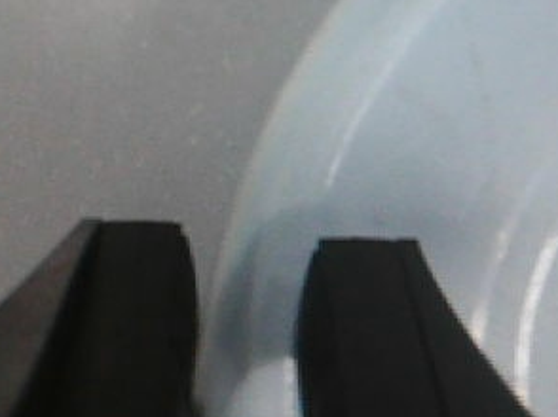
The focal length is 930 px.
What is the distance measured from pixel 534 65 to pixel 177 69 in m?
0.050

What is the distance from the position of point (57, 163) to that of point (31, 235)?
0.40 inches

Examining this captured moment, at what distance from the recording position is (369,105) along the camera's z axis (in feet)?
0.419

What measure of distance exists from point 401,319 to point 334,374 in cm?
1.1

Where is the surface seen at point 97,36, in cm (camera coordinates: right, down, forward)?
(-2.4, -2.2, 12.0)

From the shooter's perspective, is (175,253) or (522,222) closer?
(175,253)

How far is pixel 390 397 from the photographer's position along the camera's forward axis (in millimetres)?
87

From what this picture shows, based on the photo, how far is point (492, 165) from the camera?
0.132 meters

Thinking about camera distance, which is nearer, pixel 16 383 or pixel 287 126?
pixel 16 383

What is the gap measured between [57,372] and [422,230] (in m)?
0.062

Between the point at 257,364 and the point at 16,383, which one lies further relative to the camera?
the point at 257,364

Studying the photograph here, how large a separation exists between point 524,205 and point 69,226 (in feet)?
0.207

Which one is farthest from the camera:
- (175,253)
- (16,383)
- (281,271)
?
(281,271)

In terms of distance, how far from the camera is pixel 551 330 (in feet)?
0.452

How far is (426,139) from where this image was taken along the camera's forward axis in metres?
0.130

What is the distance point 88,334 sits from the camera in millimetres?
93

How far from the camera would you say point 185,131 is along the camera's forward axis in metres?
0.124

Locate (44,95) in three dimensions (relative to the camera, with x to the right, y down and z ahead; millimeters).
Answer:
(-31, -15, 120)

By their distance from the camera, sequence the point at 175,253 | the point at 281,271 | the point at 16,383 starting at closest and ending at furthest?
the point at 16,383 < the point at 175,253 < the point at 281,271

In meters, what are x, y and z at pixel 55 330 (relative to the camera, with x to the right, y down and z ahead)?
(-0.021, 0.011, 0.089)

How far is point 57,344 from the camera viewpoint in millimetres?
89

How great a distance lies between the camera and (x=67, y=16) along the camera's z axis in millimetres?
119

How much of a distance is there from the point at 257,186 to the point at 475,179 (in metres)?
0.031
